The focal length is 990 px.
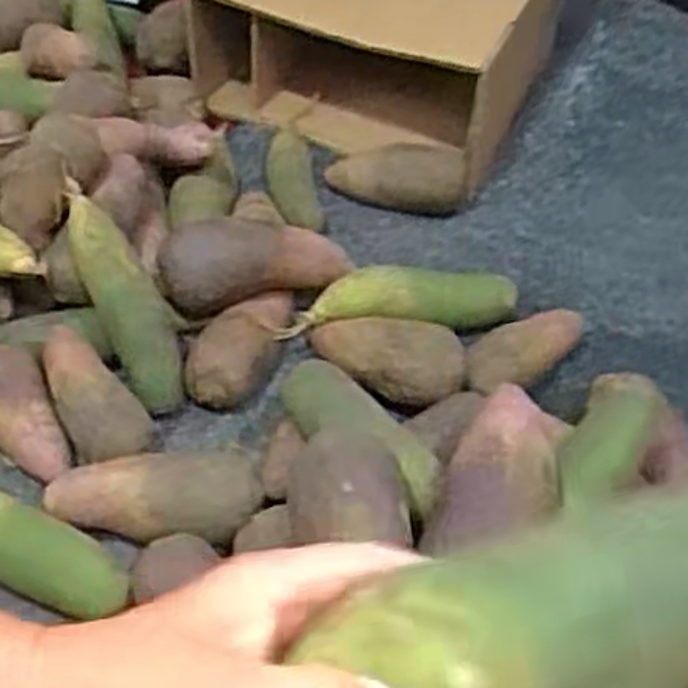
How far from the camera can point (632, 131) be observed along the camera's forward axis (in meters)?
1.174

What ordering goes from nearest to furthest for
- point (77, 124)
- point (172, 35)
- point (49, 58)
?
point (77, 124) → point (49, 58) → point (172, 35)

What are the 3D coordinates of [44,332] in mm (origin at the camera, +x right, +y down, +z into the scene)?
(-267, -11, 868)

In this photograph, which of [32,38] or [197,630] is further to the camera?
[32,38]

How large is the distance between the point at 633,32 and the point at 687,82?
9.4cm

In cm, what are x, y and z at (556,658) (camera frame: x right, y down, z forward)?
(5.9, 8.8, 28.1)

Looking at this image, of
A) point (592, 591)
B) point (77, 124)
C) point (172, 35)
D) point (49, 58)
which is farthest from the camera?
point (172, 35)

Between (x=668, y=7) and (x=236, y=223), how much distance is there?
658 mm

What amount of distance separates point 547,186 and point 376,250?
0.681 ft

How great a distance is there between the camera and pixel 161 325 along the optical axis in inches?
33.99

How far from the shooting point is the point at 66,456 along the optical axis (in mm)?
806

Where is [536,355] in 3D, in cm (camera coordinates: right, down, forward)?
(17.0, 1.0, 88.6)

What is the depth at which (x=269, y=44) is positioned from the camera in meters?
1.119

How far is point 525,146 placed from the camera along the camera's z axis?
1134 mm

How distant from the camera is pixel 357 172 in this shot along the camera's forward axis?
42.89 inches

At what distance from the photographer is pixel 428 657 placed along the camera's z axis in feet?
0.935

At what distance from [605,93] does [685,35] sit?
0.385ft

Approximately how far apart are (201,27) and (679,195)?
0.553m

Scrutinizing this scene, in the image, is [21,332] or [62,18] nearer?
[21,332]

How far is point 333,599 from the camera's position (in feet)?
1.029

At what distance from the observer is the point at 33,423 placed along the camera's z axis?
2.642 feet

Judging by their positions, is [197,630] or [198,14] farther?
[198,14]

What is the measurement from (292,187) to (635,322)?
39.7 cm
